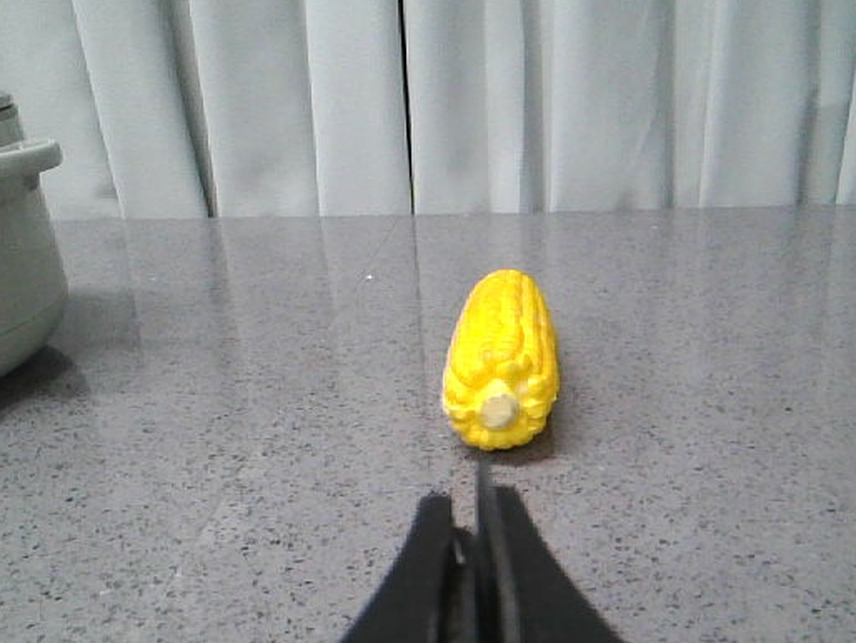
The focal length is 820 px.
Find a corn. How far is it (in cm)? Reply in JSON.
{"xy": [500, 373], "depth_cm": 32.7}
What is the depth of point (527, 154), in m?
0.759
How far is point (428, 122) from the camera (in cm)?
74.8
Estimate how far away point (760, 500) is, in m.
0.308
